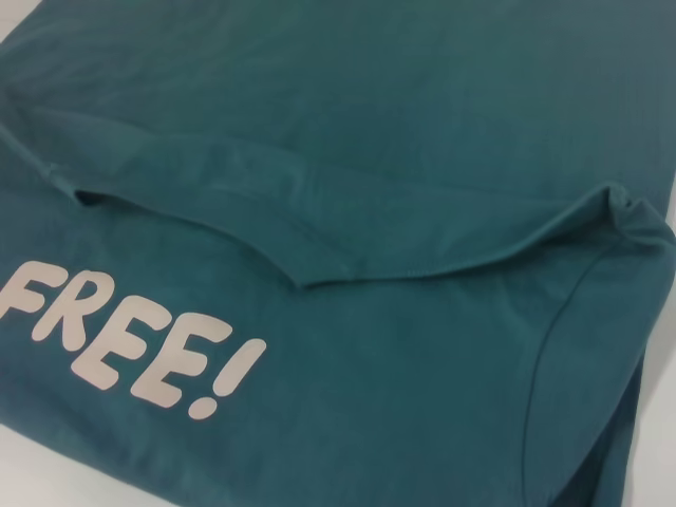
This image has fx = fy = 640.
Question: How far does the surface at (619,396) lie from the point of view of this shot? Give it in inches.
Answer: The camera is 10.8 in from the surface at (619,396).

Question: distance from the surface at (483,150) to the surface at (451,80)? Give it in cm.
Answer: Around 6.8 cm, point to point.

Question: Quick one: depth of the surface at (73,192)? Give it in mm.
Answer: Estimated at 409 mm.

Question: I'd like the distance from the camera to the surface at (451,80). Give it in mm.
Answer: Its depth is about 420 mm.

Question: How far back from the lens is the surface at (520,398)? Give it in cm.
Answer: It's roughly 28.2 cm from the lens.

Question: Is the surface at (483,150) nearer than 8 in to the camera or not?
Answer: no

